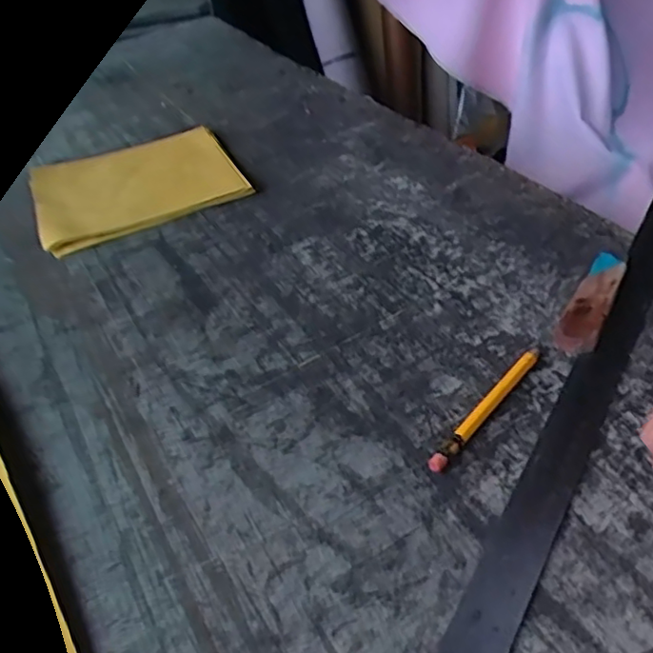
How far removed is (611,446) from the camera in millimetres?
362

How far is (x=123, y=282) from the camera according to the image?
0.552 m

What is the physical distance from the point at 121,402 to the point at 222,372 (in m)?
0.073

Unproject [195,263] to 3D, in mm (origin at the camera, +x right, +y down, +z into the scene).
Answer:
(-120, -58, 563)

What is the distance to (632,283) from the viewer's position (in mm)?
466

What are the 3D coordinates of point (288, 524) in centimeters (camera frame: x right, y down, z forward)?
(-2.1, 11.0, 34.3)

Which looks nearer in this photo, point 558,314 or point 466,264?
point 558,314

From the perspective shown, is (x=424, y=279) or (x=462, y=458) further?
(x=424, y=279)

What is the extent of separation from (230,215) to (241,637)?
42.5 cm

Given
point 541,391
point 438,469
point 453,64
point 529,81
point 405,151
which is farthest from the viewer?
point 453,64

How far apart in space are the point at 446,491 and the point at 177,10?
1372 millimetres

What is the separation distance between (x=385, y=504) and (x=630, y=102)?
111.5cm

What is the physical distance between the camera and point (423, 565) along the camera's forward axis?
31.7 centimetres

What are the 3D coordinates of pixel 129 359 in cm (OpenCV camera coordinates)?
(-14.9, 2.5, 46.7)

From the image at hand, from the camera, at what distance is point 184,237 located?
0.600 m

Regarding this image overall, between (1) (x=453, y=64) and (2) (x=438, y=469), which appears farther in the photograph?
(1) (x=453, y=64)

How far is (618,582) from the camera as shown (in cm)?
30.1

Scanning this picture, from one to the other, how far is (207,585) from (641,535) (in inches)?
8.90

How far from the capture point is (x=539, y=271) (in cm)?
49.7

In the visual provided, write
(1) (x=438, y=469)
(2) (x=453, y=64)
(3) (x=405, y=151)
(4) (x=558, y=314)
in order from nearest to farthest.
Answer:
(1) (x=438, y=469)
(4) (x=558, y=314)
(3) (x=405, y=151)
(2) (x=453, y=64)

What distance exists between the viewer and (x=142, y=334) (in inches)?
19.23

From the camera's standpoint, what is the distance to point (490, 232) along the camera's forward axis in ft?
1.791

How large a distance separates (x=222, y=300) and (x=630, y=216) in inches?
36.89
